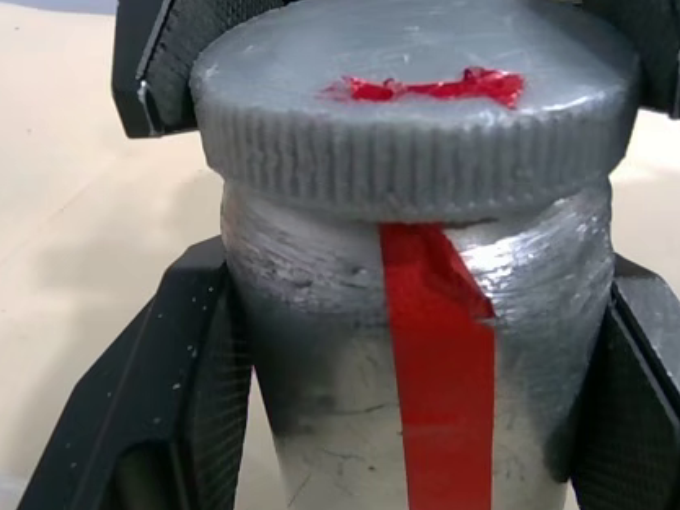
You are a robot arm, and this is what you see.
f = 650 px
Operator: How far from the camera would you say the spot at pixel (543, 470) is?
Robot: 7.7 cm
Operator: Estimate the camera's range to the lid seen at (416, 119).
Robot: 5.5 cm
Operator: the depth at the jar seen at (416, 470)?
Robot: 7.3 cm
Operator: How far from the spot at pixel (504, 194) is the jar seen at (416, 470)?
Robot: 3.4 cm
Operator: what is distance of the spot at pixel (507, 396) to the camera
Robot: 6.8 cm
